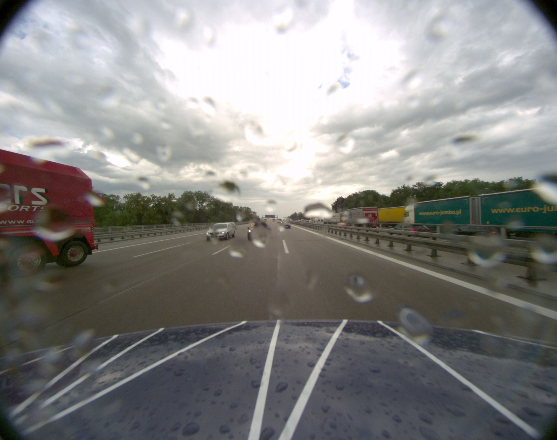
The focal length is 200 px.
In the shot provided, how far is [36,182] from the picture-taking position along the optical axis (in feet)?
21.1

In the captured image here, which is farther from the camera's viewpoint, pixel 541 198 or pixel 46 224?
pixel 541 198

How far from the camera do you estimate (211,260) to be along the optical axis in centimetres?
848

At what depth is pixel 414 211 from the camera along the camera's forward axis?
2709 centimetres

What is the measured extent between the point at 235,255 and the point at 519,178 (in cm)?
7919

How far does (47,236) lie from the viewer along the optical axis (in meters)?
6.65

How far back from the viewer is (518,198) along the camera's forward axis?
15262mm

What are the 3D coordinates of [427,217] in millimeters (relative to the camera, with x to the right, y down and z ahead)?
(18649, -652, 24591)

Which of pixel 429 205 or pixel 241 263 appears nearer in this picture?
pixel 241 263

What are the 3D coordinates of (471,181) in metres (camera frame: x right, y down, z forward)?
(57.89, -12.16, 58.94)

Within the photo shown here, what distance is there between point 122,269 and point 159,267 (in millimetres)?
1330

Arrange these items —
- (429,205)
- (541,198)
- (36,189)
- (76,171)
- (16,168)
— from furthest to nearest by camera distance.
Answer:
(429,205)
(541,198)
(76,171)
(36,189)
(16,168)

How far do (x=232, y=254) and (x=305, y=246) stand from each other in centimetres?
435

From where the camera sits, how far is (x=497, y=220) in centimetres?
1680

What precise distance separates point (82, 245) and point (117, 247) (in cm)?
781

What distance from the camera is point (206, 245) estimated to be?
13837 millimetres

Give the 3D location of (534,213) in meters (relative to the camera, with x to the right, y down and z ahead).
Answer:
(18.70, -0.66, 14.32)

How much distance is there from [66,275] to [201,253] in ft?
16.1

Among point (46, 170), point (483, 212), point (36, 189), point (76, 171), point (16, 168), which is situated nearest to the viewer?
point (16, 168)

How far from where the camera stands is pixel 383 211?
137 feet

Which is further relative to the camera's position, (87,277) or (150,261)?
(150,261)

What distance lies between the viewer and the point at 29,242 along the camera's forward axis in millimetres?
6160

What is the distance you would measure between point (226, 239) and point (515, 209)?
23.4 meters
